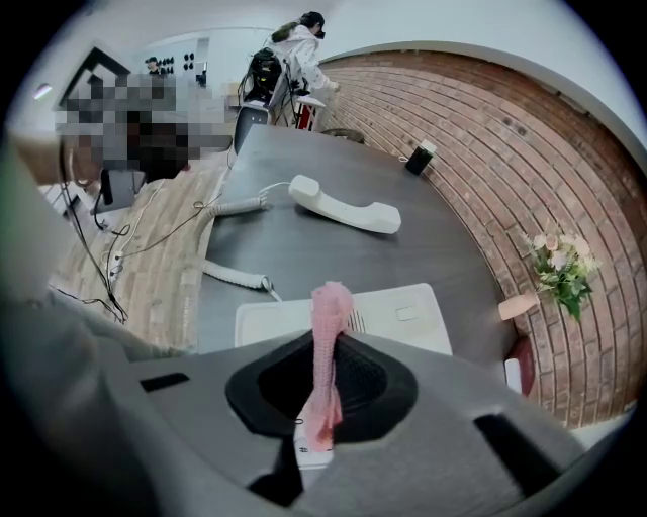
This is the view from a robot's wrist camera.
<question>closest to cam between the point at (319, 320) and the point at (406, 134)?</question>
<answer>the point at (319, 320)</answer>
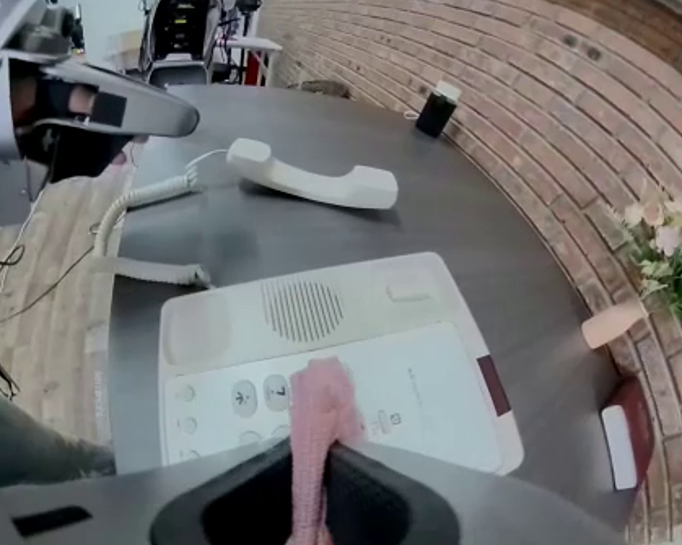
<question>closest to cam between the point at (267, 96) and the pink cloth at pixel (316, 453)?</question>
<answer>the pink cloth at pixel (316, 453)</answer>
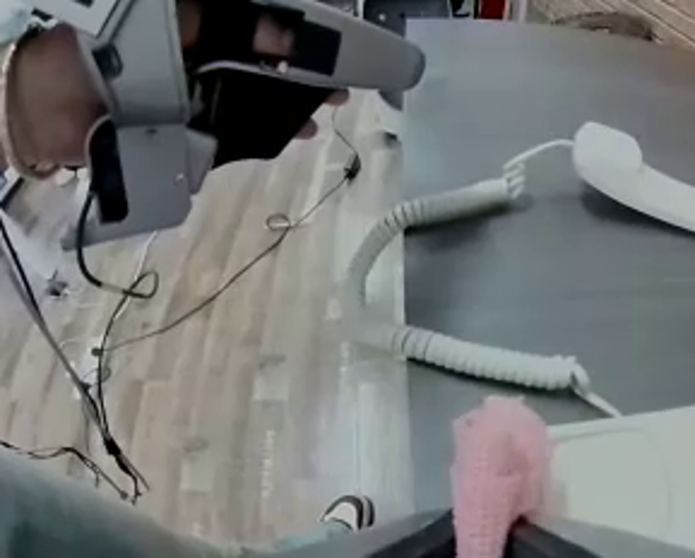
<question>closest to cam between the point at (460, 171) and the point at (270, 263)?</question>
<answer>the point at (460, 171)</answer>
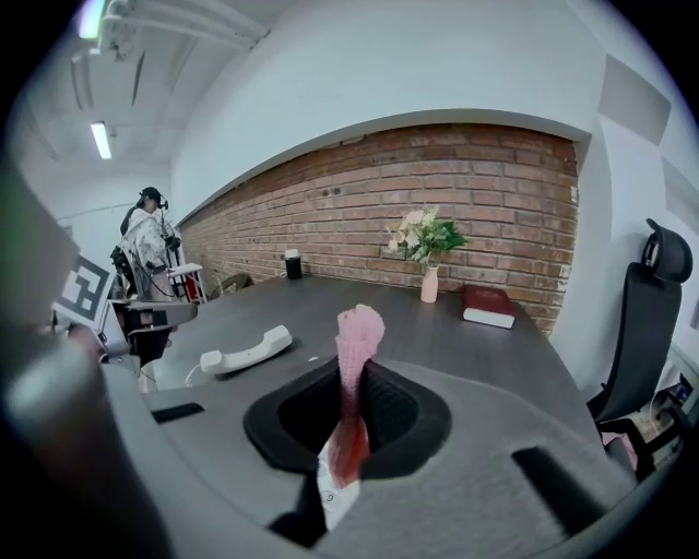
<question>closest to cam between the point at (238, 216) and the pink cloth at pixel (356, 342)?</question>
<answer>the pink cloth at pixel (356, 342)</answer>
